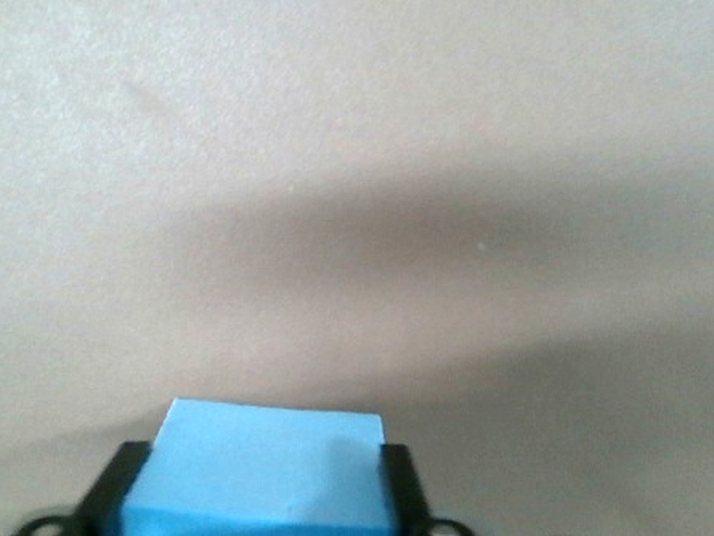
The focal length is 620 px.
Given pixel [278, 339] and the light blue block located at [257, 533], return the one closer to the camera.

The light blue block located at [257, 533].

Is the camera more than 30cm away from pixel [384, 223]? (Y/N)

N.

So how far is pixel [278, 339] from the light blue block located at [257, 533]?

6.3cm.

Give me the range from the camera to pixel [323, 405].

18.6cm.

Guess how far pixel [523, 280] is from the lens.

18.2cm.

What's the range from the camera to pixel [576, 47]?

17.0cm.

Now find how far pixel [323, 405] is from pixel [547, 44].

12.0cm.

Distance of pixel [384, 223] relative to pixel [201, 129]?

5.7cm.

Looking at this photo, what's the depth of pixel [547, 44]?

16.9cm.

